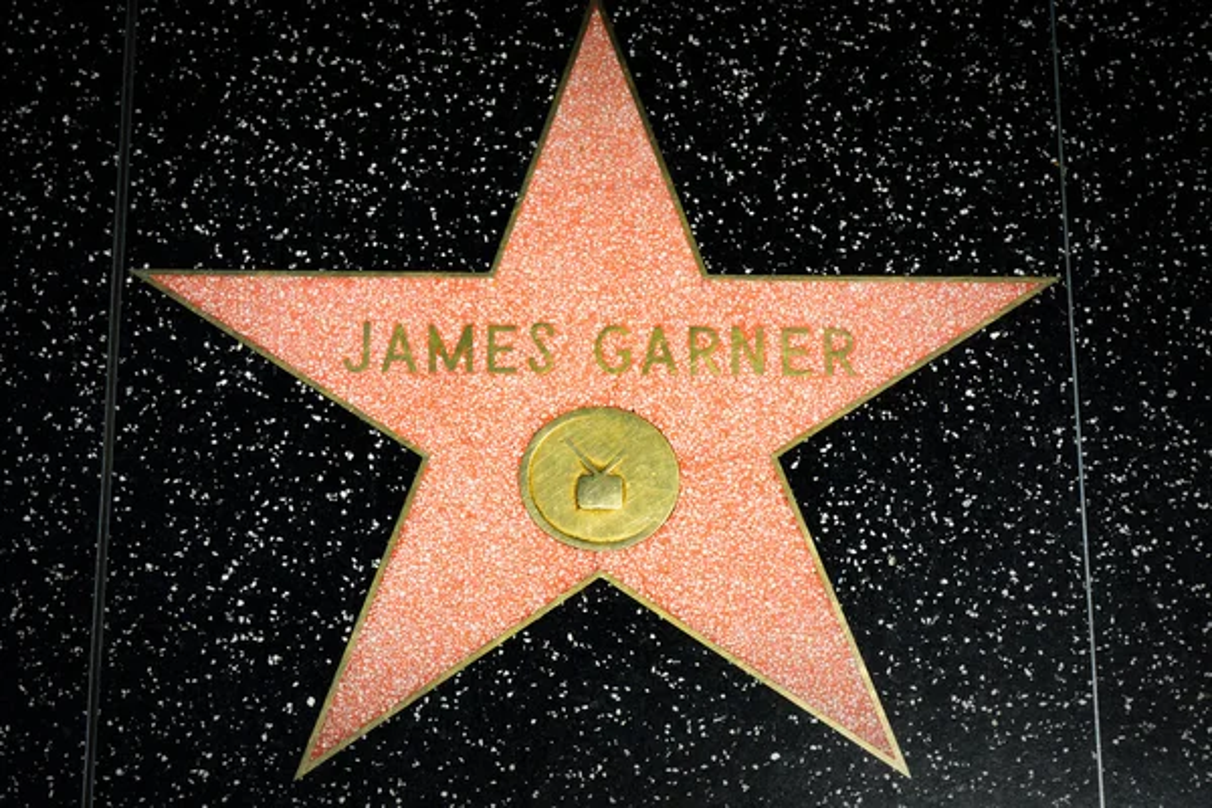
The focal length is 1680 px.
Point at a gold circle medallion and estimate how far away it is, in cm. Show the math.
Location: (598, 477)
Endpoints: (520, 475), (677, 481)
Size in the image = sqrt((677 - 520)**2 + (481 - 475)**2) = 157 px
True size ~ 14.5 cm
Depth = focal length * true size / size in the image = 1680 * 14.5 / 157 = 155.2 cm
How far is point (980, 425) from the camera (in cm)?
157.8
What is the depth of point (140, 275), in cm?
156.2
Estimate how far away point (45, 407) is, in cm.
155.3
